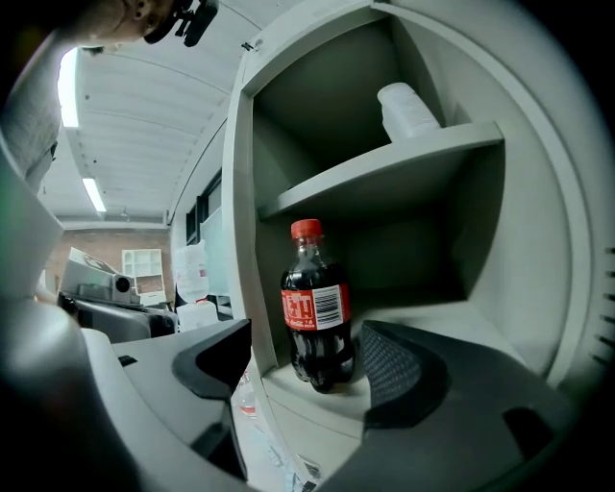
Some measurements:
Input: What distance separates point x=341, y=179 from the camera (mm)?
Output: 126 mm.
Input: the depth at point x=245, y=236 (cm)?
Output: 14.8 cm.
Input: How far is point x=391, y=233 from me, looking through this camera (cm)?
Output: 38.9 cm.
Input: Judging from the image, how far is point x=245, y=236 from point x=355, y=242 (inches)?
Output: 15.3 in.
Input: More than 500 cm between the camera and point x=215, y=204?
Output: No.
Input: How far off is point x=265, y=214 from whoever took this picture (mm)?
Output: 193 mm.
